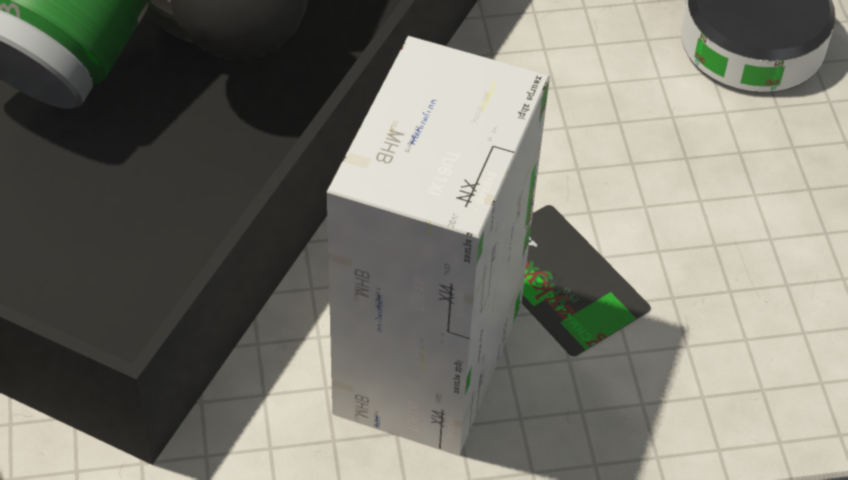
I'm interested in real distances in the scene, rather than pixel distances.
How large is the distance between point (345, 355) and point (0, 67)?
26.7 centimetres

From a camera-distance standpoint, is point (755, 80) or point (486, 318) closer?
point (486, 318)

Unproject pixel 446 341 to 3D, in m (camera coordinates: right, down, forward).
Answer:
(0.010, 0.045, 0.762)

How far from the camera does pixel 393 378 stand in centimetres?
80.0

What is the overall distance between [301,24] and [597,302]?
25.5 centimetres

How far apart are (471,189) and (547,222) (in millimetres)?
216

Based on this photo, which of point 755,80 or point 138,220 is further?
point 755,80

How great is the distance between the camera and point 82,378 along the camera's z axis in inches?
31.12

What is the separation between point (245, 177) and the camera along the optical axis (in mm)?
933

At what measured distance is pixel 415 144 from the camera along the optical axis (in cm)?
72.6

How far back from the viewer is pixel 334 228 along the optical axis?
72.7 cm

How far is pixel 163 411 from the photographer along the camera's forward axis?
81.0 centimetres

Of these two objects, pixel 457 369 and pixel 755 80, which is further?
pixel 755 80

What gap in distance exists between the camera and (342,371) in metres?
0.811

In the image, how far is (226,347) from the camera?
2.809 ft

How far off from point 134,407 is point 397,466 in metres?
0.131

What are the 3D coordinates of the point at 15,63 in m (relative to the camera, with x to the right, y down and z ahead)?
(-0.214, -0.092, 0.897)
